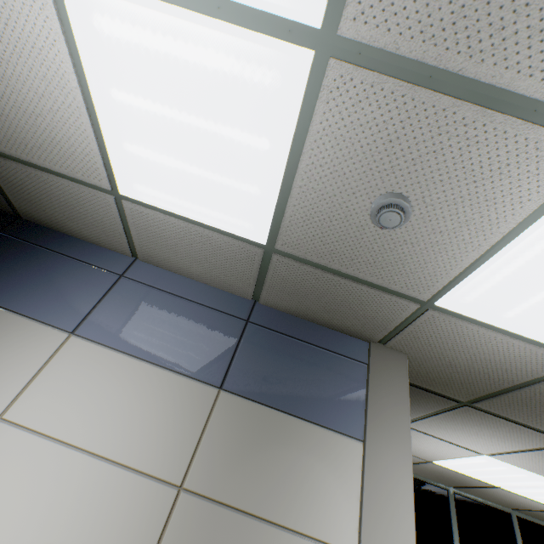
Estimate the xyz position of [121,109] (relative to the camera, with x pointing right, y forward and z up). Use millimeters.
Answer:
(-696, 1254, 750)

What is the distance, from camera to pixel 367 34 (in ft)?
2.76

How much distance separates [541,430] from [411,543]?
1.89 meters

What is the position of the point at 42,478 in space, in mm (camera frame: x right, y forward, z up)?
(-1090, 1289, -981)

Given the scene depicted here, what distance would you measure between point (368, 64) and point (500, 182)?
0.66 m

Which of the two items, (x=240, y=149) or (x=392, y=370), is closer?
(x=240, y=149)

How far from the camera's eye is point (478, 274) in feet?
4.47

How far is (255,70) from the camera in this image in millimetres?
994

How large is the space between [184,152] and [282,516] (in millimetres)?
1878

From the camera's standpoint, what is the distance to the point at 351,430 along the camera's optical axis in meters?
1.68

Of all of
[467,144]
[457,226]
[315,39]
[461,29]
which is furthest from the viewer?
[457,226]

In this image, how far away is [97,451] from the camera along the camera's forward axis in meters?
1.39

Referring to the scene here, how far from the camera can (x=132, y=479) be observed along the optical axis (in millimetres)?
1348

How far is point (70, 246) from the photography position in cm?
210

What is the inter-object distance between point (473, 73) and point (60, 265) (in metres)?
2.52

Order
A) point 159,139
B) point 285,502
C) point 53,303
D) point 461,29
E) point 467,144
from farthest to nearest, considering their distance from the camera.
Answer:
point 53,303 → point 285,502 → point 159,139 → point 467,144 → point 461,29

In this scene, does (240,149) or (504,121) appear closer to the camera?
(504,121)

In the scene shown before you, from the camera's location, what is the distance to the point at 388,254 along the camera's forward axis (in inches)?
56.3

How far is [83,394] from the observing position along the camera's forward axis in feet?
5.01

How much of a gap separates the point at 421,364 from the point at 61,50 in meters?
2.78

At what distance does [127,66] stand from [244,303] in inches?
59.2

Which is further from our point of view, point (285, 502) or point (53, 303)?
point (53, 303)

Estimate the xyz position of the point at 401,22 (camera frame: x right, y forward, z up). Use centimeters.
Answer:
(38, 80, 74)
